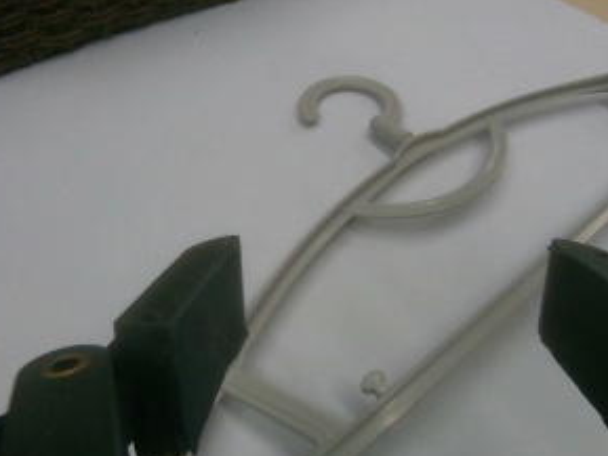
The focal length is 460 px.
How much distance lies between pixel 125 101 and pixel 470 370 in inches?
10.01

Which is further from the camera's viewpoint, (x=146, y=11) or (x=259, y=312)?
(x=146, y=11)

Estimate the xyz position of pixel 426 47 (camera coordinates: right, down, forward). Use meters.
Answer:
(0.091, -0.135, 0.333)

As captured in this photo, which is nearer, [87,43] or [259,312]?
[259,312]

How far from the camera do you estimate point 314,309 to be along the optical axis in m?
0.208

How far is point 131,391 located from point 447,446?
14.1 centimetres

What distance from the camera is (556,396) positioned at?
0.587 feet

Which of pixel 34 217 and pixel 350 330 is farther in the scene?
pixel 34 217

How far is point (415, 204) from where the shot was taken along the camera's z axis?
23.1 centimetres

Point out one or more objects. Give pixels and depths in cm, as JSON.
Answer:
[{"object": "table", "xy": [442, 280], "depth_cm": 21.4}]

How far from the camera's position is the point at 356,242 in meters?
0.229

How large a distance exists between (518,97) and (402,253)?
139mm

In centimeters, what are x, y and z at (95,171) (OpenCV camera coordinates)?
(-11.3, -3.1, 26.2)

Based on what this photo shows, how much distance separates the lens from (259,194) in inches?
9.86

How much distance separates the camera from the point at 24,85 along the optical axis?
0.309m

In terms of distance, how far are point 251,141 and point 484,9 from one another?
24.1cm

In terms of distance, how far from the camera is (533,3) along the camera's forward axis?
37.4cm

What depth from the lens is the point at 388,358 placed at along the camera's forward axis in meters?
0.192
